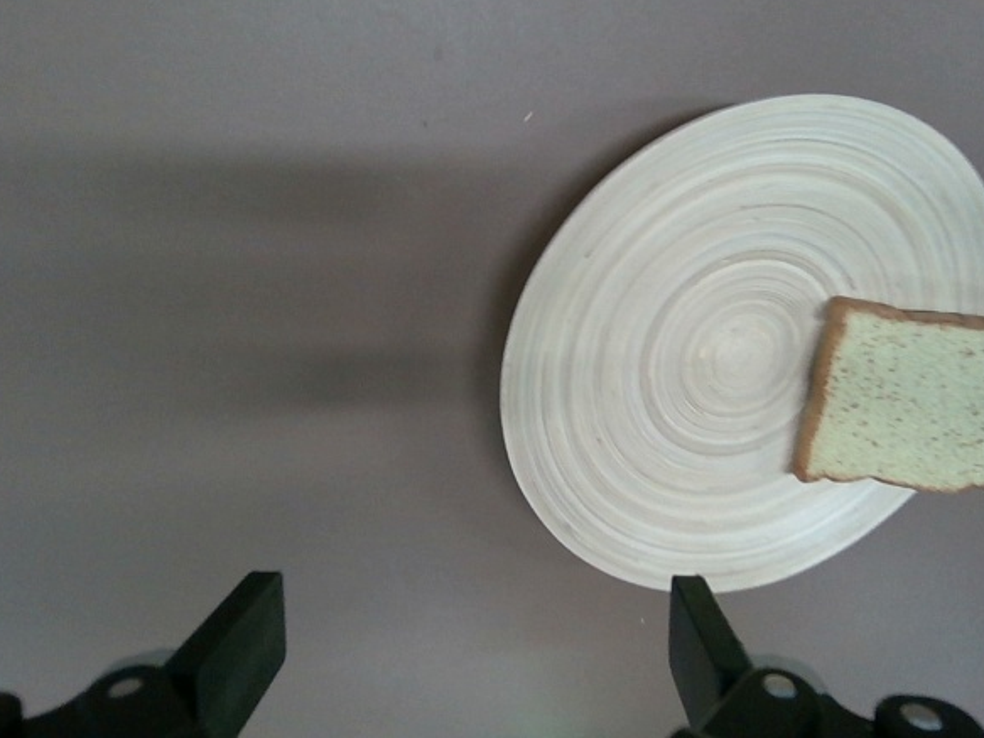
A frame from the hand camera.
How far must the fingertips go to be at the bread?
Answer: about 0.328 m
to point at the plate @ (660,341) how must the gripper move in left right and up down
Answer: 0.089 m right; 0.043 m up
How far in front of the end effector tip, along its axis, is the plate?
Answer: about 0.212 m
